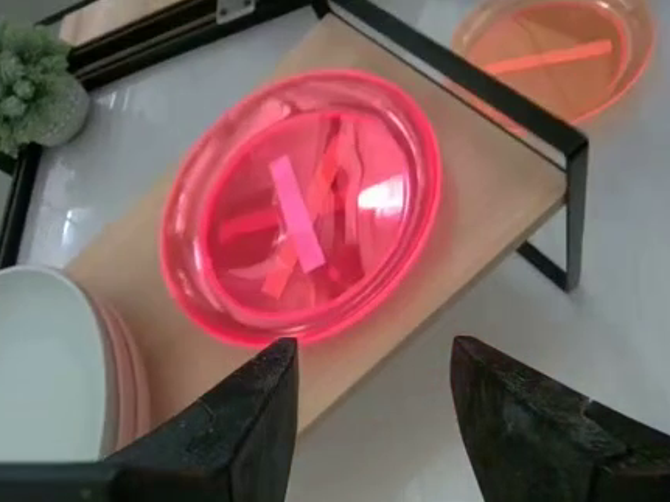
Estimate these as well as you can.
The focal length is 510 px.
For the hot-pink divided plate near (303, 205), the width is 16 cm.
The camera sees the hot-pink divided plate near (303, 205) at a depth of 27 cm.
